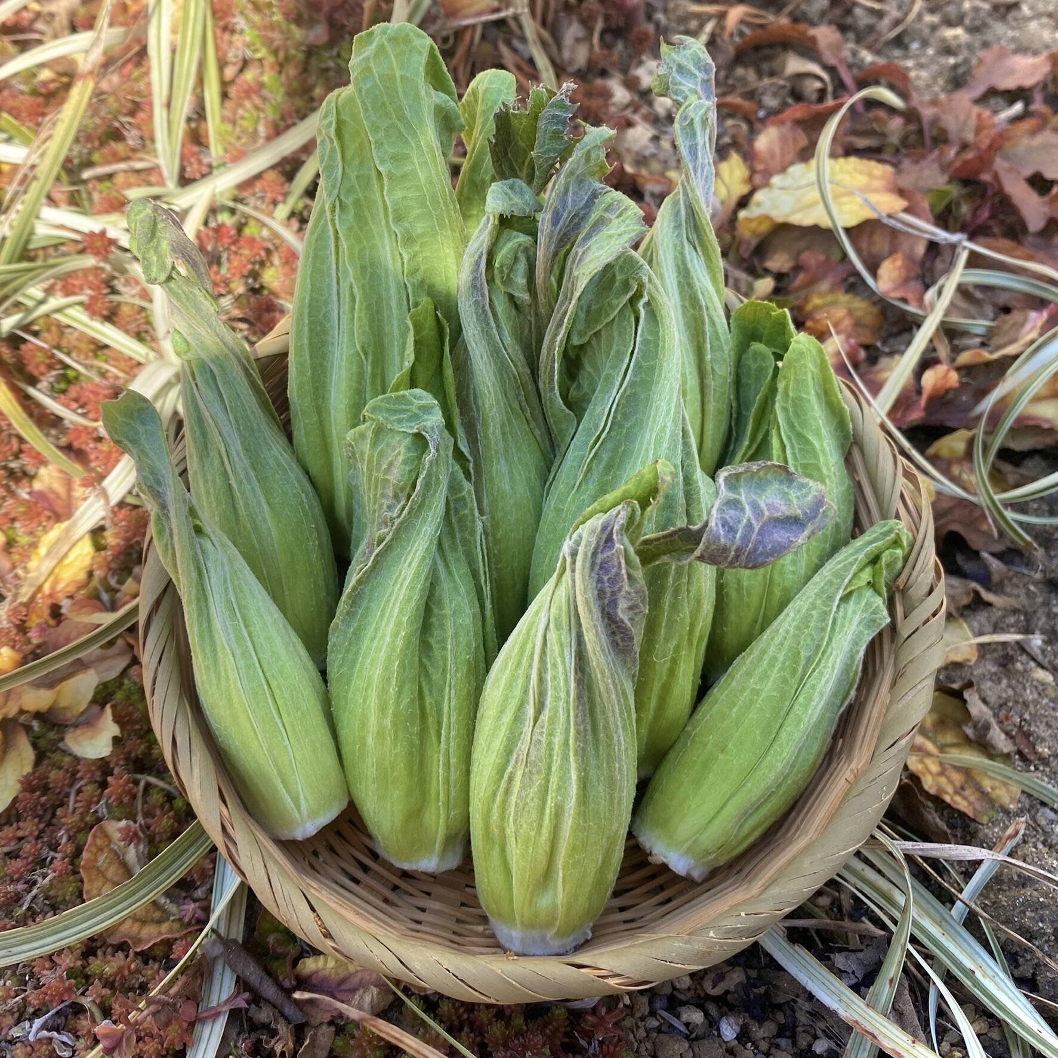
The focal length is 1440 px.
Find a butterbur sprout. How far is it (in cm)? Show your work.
Position in the image: (239, 650)
Endpoints: (125, 392), (315, 830)
Apparent size = sqrt((315 - 125)^2 + (830 - 392)^2) = 477 px
Real size: about 13.4 cm
Distance from the camera = focal length * real size / apparent size = 1440 * 13.4 / 477 = 40.5 cm
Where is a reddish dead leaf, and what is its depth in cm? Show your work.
Position in the image: (119, 870)
Endpoints: (92, 827), (154, 943)
Apparent size = sqrt((154 - 92)^2 + (943 - 827)^2) = 132 px
Real size: about 4.1 cm
Distance from the camera = focal length * real size / apparent size = 1440 * 4.1 / 132 = 44.7 cm
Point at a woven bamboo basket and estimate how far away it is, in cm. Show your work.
Position in the image: (647, 890)
Endpoints: (228, 858), (908, 744)
Apparent size = sqrt((908 - 228)^2 + (858 - 744)^2) = 689 px
Real size: about 19.3 cm
Distance from the camera = focal length * real size / apparent size = 1440 * 19.3 / 689 = 40.3 cm
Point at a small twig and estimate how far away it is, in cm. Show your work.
Position in the image: (253, 975)
Endpoints: (209, 937), (305, 1021)
Apparent size = sqrt((305 - 209)^2 + (1021 - 937)^2) = 128 px
Real size: about 3.9 cm
Distance from the camera = focal length * real size / apparent size = 1440 * 3.9 / 128 = 43.9 cm
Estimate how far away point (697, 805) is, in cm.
41.1
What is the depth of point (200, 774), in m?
0.391
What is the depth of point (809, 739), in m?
0.410
